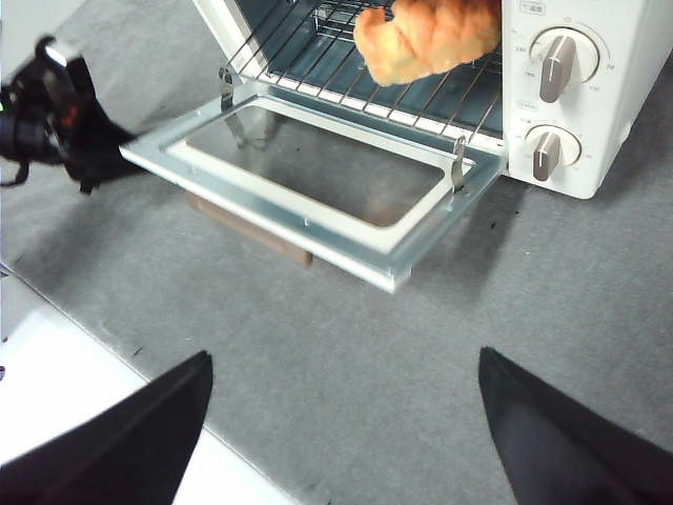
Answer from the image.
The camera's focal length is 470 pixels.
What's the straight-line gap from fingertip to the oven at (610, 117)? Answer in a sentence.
The oven at (610, 117) sits 24.6 centimeters from the gripper's fingertips.
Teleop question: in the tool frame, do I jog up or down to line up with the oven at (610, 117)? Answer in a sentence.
In the gripper's own frame, the vertical direction toward the oven at (610, 117) is up.
